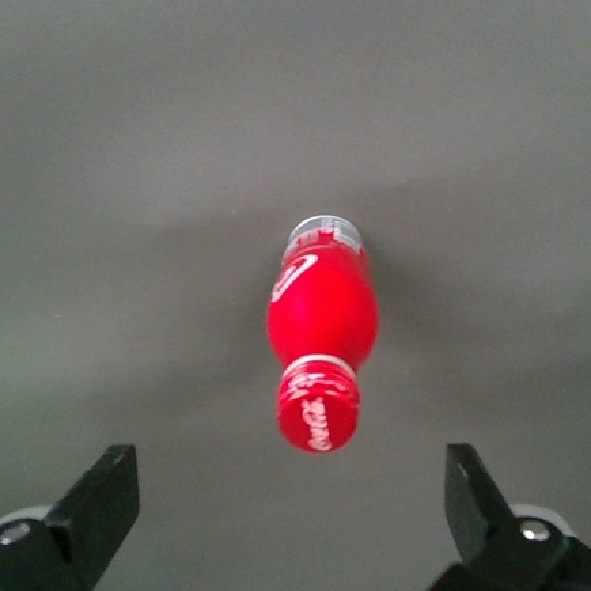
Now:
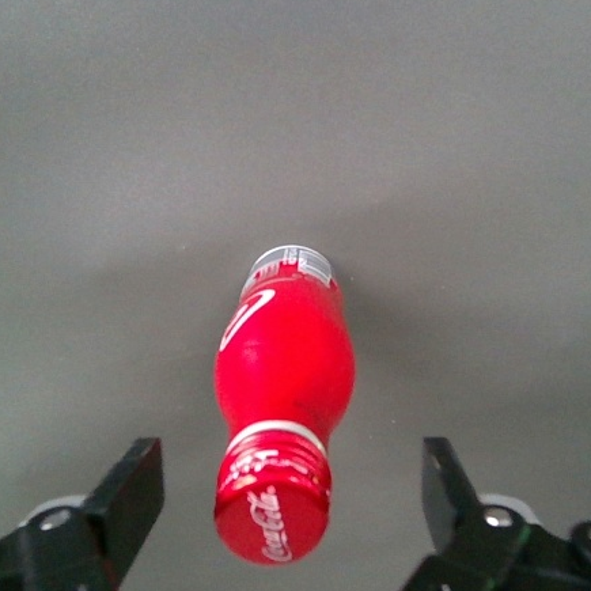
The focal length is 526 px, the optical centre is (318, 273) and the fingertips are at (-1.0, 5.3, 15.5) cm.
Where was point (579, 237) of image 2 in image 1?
[582, 219]
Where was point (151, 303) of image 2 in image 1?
[205, 259]
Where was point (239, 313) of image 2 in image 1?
[288, 272]
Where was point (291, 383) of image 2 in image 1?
[331, 329]
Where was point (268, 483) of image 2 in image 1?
[317, 394]
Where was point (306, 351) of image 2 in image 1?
[341, 306]
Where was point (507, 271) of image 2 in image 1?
[514, 246]
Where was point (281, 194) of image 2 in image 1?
[320, 171]
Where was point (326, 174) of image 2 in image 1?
[360, 155]
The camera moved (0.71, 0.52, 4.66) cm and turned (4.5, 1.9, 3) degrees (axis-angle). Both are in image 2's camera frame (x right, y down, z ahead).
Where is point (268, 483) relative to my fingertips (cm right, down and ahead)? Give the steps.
Match in image 1: (317, 394)
Lens distortion: small
Without the rotation = (317, 394) rotated by (-4.5, -1.9, -3) degrees = (307, 439)
Disparity in y = 439 - 483 = -44 px
Pixels from centre = 439 - 273 = 166 px
Depth = (focal length * move down - pixels from centre * move ahead) / disparity = (526 * 0.52 - 166 * 4.66) / (-44) = (273.52 - 773.56) / (-44) = -500.04 / (-44) = 11.4 cm
Right of the camera = (x - centre x) * depth / focal length = (268 - 318) * 11.4 / 526 = -1.1 cm
Down from the camera = (y - centre y) * depth / focal length = (483 - 273) * 11.4 / 526 = 4.6 cm
From the fingertips = (right, down, depth) - fingertips = (-1.1, 4.6, 11.4) - (-1.0, 5.3, 15.5) = (-0.1, -0.7, -4.1) cm
Between the fingers? maybe
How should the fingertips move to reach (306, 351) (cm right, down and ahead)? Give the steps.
Match in image 1: (341, 306)
Lens distortion: small
Without the rotation = (341, 306) rotated by (-4.5, -1.9, -3) degrees = (326, 347)
Disparity in x = 326 - 306 = 20 px
Pixels from centre = 326 - 318 = 8 px
Depth = (focal length * move right - pixels from centre * move ahead) / disparity = (526 * 0.71 - 8 * 4.66) / 20 = (373.46 - 37.28) / 20 = 336.18 / 20 = 16.8 cm
Right of the camera = (x - centre x) * depth / focal length = (306 - 318) * 16.8 / 526 = -0.4 cm
Down from the camera = (y - centre y) * depth / focal length = (351 - 273) * 16.8 / 526 = 2.5 cm
From the fingertips = (right, down, depth) - fingertips = (-0.4, 2.5, 16.8) - (-1.0, 5.3, 15.5) = (0.6, -2.8, 1.3) cm
Between the fingers? no
